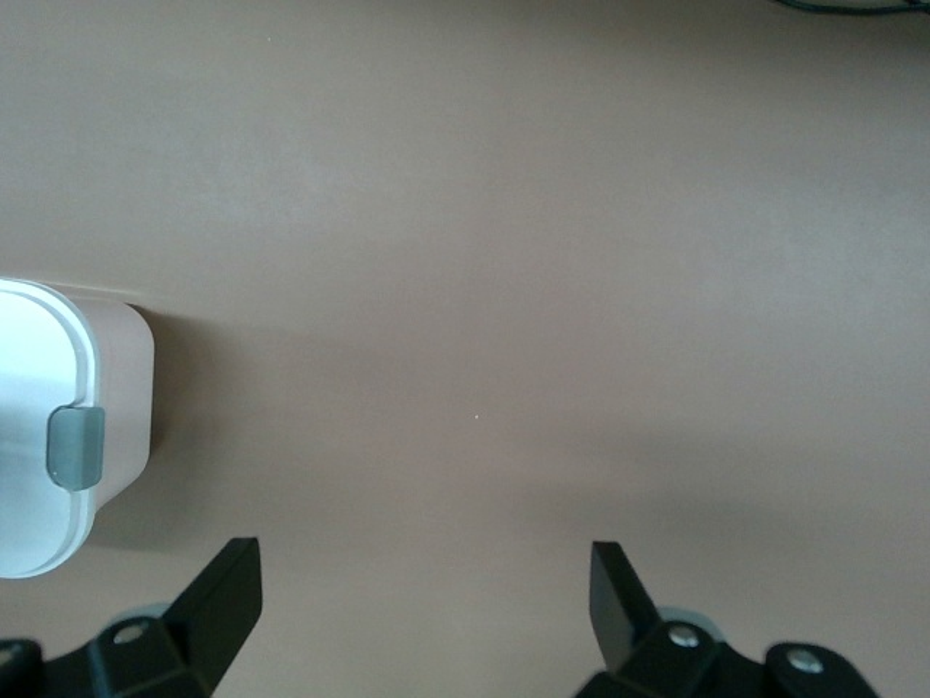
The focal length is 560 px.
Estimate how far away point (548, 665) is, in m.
0.625
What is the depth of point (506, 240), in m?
0.564
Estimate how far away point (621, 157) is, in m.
0.554
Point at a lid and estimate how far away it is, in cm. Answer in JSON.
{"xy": [50, 410], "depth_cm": 42.4}
